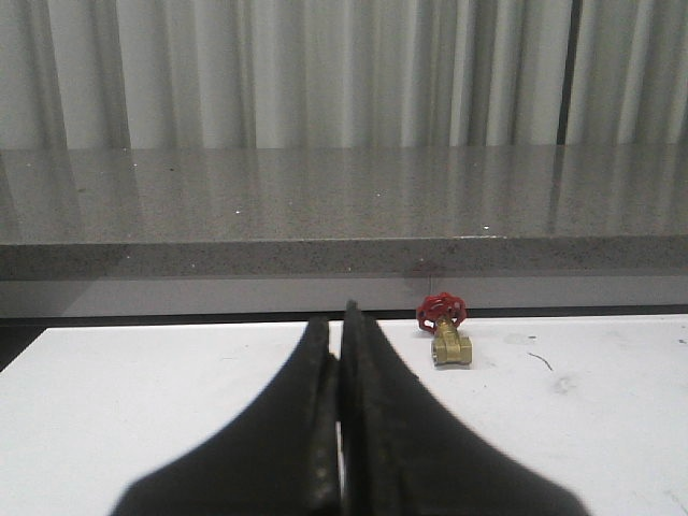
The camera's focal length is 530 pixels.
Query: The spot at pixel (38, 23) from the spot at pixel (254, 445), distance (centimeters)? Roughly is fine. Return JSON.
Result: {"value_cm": 127}
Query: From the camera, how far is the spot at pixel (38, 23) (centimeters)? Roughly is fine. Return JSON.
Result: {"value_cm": 108}
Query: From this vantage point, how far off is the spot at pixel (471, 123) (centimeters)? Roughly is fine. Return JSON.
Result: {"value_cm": 118}
